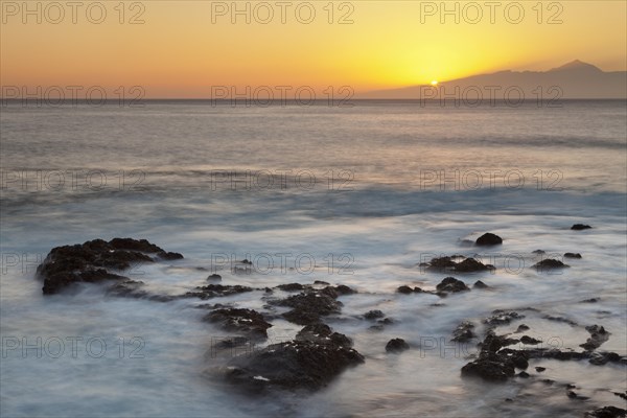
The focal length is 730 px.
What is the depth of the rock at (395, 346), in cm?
823.4
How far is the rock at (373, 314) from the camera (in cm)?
929.3
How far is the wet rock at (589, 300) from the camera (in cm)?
1000.0
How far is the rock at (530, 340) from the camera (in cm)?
821.9
